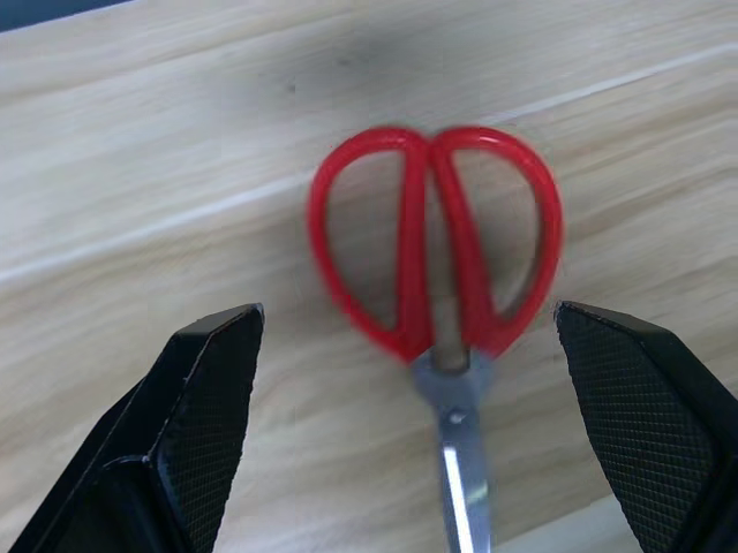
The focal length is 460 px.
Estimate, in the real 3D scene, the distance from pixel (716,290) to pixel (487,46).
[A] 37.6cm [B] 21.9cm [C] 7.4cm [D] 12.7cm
D
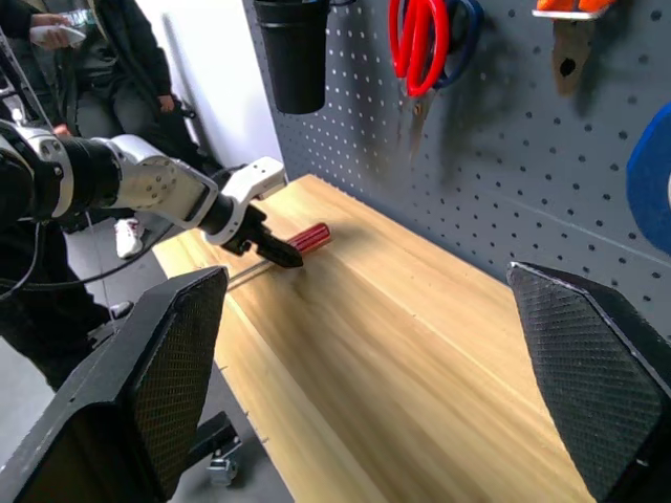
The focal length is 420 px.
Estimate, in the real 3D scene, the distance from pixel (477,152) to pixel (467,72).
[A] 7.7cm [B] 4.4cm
A
